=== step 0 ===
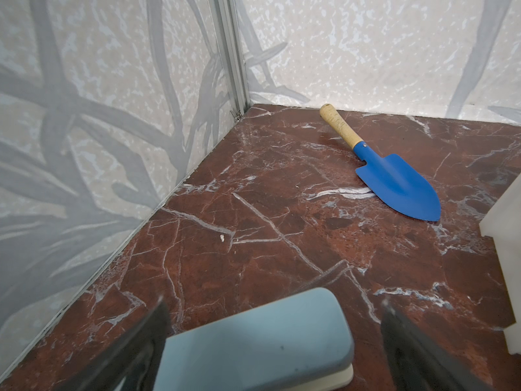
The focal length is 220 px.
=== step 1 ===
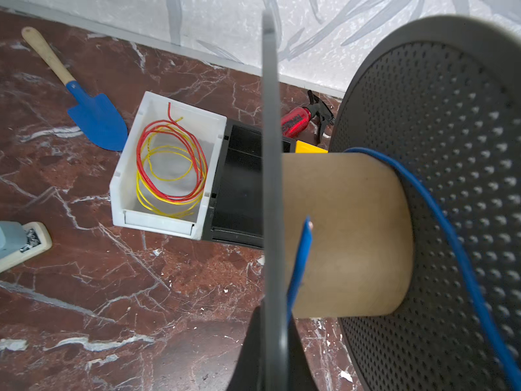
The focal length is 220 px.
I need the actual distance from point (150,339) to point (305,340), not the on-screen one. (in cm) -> 24.7 cm
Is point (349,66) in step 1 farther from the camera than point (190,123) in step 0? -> Yes
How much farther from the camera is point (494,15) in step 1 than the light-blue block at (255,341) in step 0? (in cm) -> 27.4 cm
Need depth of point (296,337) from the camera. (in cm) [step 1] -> 7.3 cm
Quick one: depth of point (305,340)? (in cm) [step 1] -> 37.9 cm
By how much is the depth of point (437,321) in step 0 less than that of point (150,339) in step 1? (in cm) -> 17.4 cm
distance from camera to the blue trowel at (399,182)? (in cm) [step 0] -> 23.9 cm
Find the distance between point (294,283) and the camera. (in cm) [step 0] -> 18.9 cm
